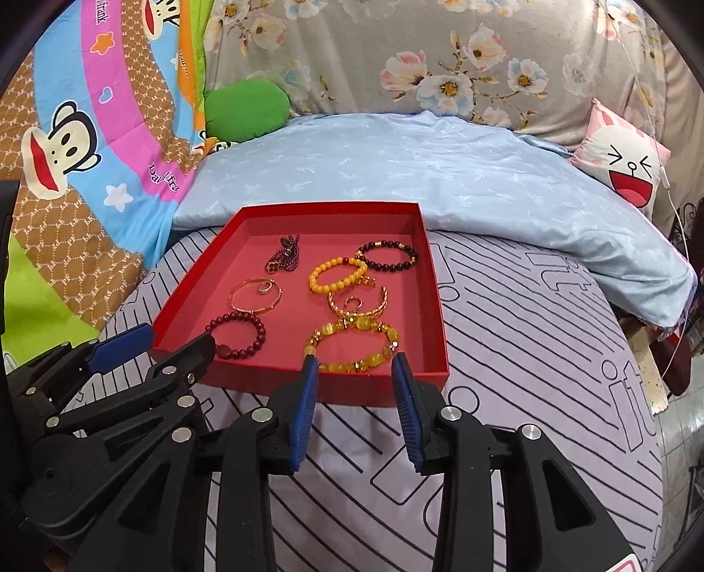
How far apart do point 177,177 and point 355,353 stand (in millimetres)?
553

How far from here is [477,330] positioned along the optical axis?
0.23 meters

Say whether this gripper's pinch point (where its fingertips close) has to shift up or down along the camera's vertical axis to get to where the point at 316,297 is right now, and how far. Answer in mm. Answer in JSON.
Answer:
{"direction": "up", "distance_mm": 35}

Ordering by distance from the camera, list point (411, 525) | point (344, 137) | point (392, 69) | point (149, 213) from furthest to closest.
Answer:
point (392, 69) > point (344, 137) > point (149, 213) > point (411, 525)

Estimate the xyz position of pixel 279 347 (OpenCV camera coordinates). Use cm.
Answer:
(-6.5, 4.6, 23.4)

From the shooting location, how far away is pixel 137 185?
37.4 centimetres

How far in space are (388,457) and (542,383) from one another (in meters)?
0.15

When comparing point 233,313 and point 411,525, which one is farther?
point 233,313

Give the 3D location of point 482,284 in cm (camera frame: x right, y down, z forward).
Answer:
(14.3, -1.2, 27.7)

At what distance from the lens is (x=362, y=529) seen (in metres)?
0.12

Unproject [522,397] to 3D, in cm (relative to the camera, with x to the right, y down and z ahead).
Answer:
(13.8, 8.3, 18.0)

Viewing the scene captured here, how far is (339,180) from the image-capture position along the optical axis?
16.74 inches

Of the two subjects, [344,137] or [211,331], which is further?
[344,137]

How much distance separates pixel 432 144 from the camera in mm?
619

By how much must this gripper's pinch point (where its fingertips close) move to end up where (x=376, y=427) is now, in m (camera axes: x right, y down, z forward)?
(0.016, 0.057, 0.049)

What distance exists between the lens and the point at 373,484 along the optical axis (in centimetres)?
14.7

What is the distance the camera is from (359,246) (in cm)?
33.8

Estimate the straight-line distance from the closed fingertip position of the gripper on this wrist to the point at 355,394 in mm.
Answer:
54

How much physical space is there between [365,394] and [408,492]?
7.5cm

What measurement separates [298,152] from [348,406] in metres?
0.59

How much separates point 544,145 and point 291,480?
118.9cm

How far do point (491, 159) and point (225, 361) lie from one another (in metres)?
0.69

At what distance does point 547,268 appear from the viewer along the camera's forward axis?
11.64 inches

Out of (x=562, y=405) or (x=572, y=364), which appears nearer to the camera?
(x=562, y=405)

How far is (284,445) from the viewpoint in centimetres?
6.8

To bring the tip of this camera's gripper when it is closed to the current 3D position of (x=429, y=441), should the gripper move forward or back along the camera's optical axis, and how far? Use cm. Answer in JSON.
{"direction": "back", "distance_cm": 6.0}

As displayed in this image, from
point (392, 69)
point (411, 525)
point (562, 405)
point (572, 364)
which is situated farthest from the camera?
point (392, 69)
